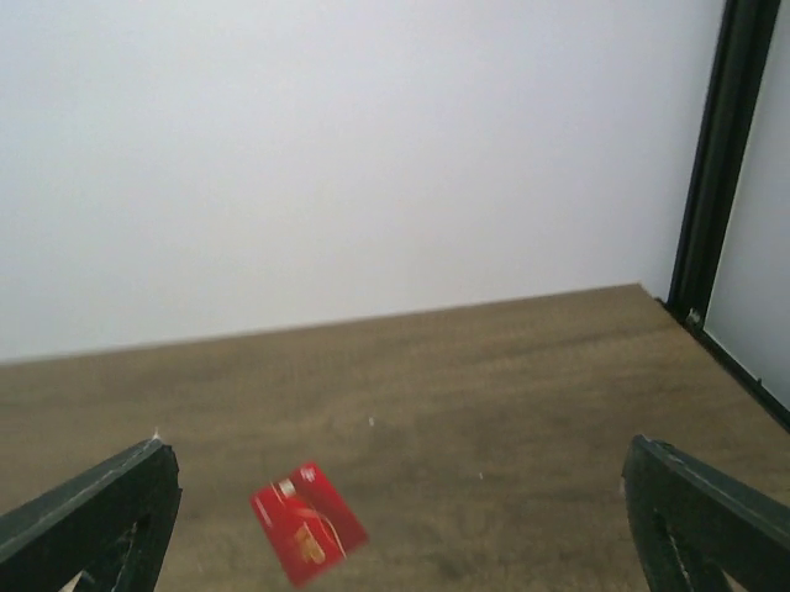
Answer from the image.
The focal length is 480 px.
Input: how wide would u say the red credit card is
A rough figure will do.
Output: 2 inches
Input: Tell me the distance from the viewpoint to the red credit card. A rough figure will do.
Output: 13 inches
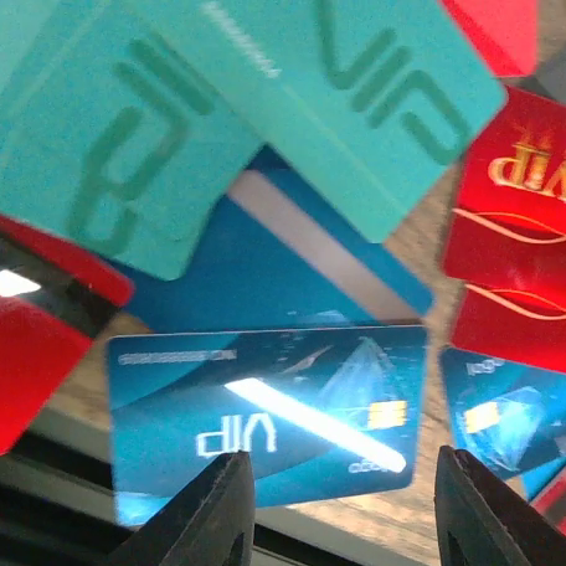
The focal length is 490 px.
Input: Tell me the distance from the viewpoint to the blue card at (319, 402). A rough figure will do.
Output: 5 inches
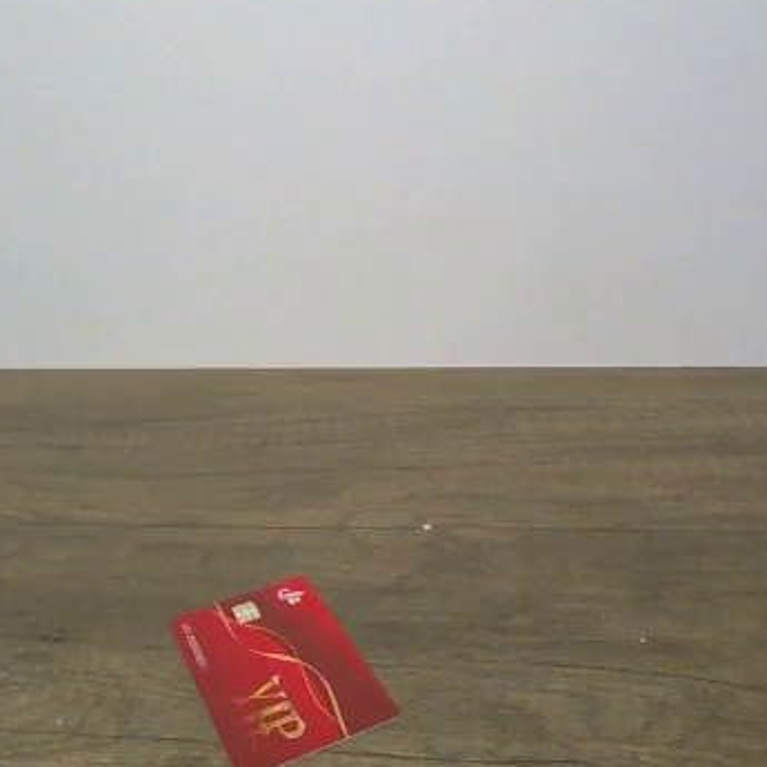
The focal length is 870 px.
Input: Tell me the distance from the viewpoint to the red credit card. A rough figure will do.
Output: 11 inches
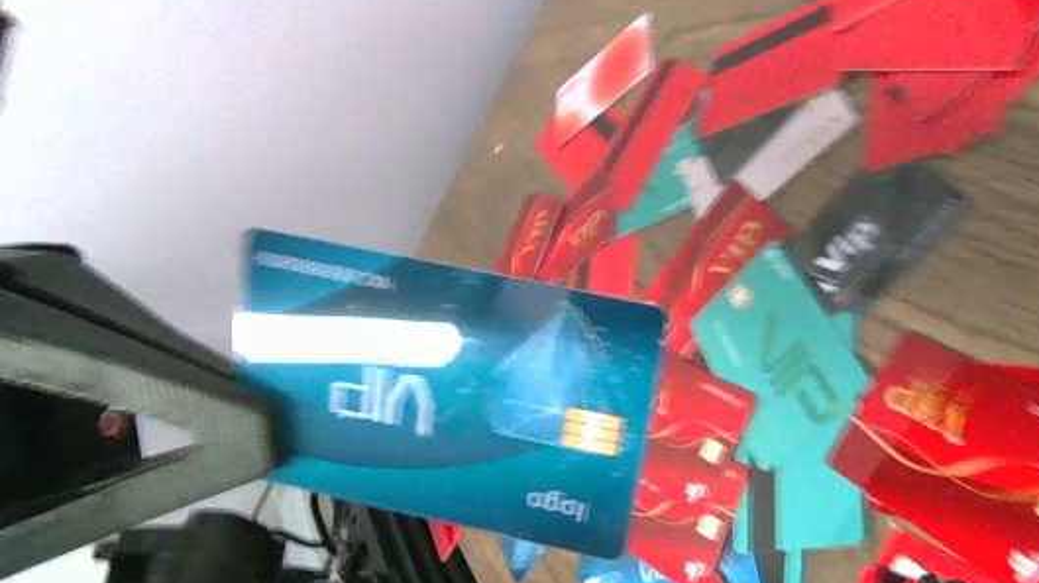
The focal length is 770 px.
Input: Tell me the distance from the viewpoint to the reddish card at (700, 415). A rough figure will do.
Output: 13 inches
